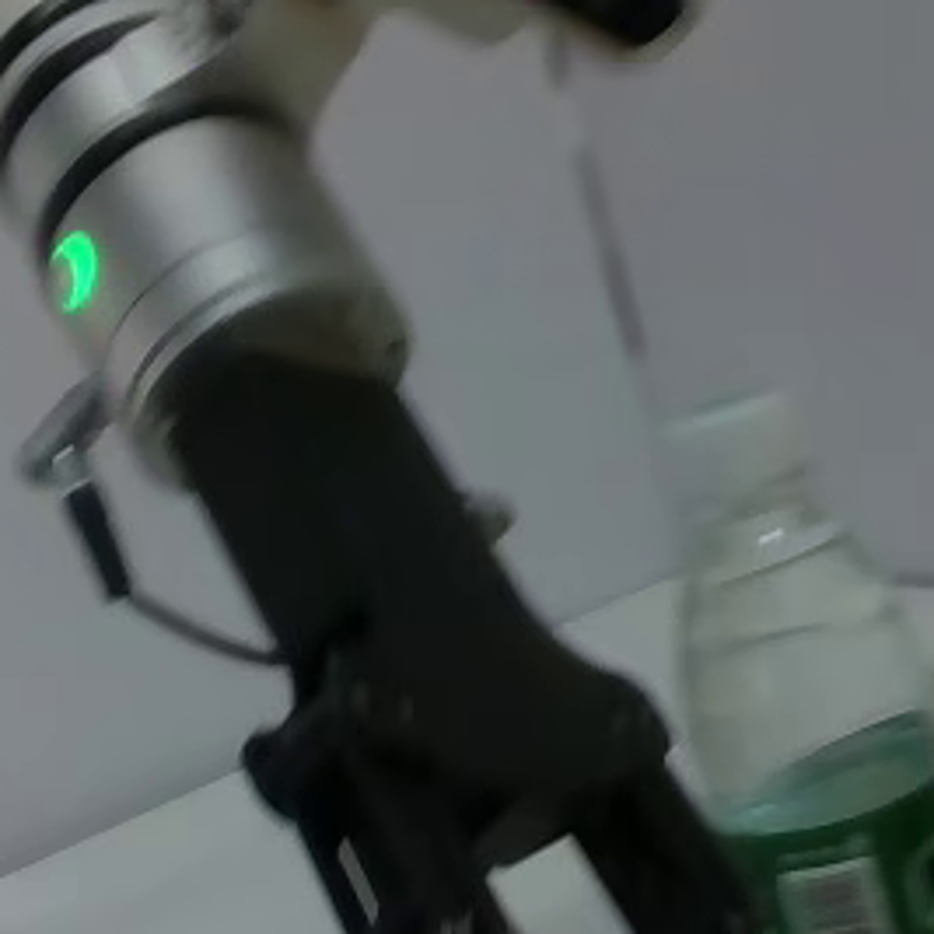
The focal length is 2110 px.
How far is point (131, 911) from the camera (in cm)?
87.6
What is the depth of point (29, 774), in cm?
100.5
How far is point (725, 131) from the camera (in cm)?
98.0
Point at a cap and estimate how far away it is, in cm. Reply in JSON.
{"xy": [736, 449], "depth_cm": 48.1}
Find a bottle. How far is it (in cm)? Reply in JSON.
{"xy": [813, 739], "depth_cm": 48.9}
